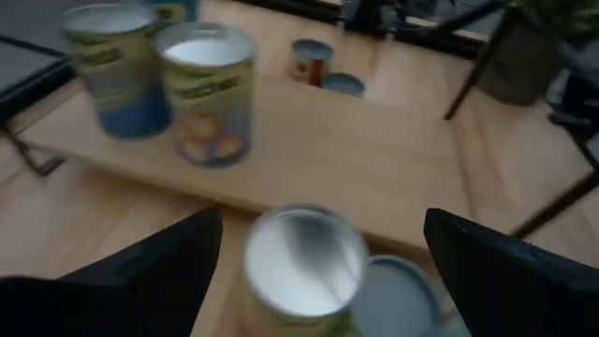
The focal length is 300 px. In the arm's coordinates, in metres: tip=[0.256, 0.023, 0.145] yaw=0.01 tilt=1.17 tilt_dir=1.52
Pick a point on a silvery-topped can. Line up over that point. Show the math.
Silvery-topped can: at (301, 264)
Spot straight below the gripper: (301, 302)
Offset right in the image ≈ -0.001 m
Offset up in the image ≈ 0.021 m
Image right, in the arm's axes = (cos(yaw), sin(yaw)) = (cos(0.01), sin(0.01)) = (1.000, 0.010)
Image up, in the arm's axes = (-sin(yaw), cos(yaw)) = (-0.010, 1.000)
Move = offset right × image right + offset up × image up = -0.001 × (1.000, 0.010) + 0.021 × (-0.010, 1.000) = (-0.001, 0.021) m
New position = tip + move = (0.256, 0.023) + (-0.001, 0.021) = (0.255, 0.044) m
Length of the move = √((-0.001)² + 0.021²) = 0.021 m
Lined up already (within 0.02 m)? 0.021 ≥ 0.02, so no
